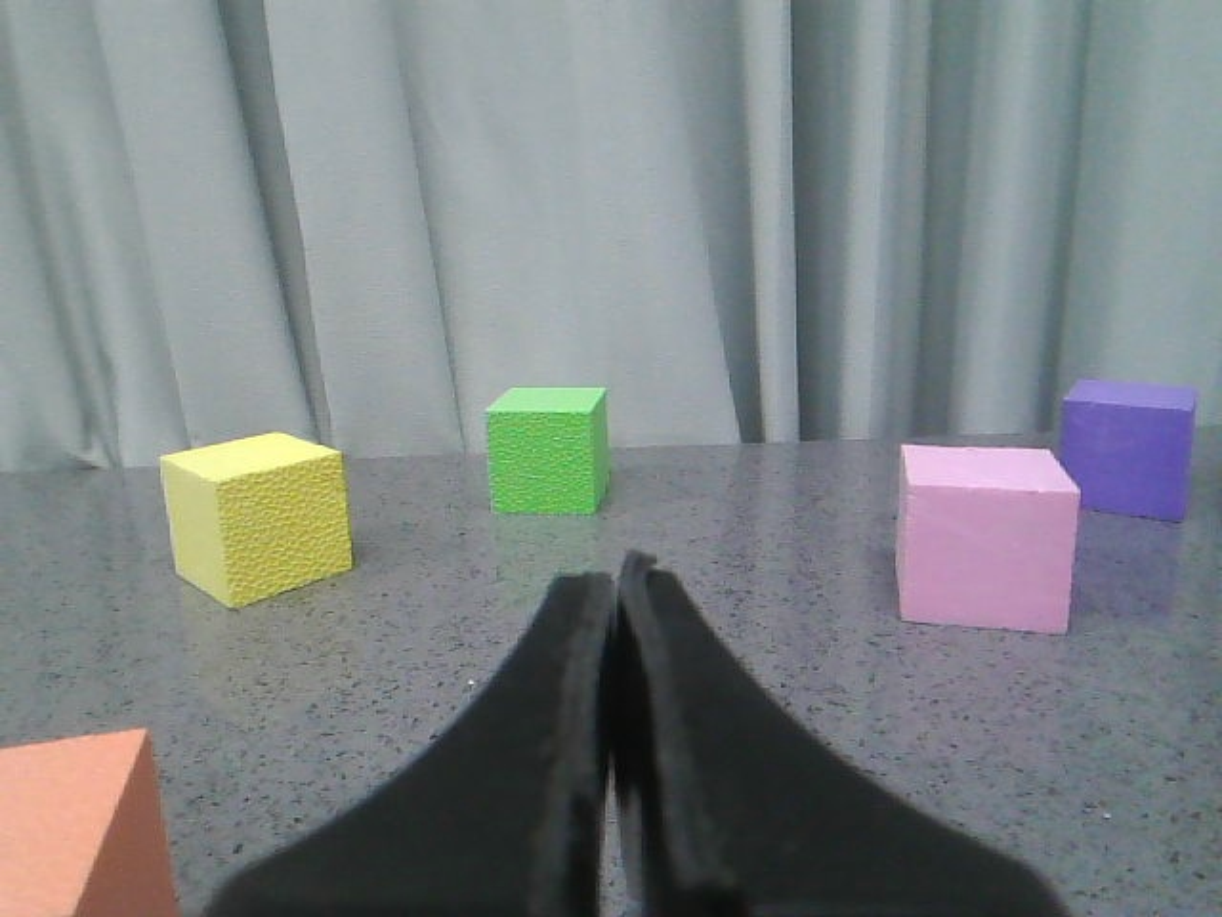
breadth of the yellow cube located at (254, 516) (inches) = 3
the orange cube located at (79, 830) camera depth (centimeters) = 18
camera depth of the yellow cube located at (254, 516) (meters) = 0.42
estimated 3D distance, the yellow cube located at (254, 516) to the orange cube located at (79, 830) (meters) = 0.25
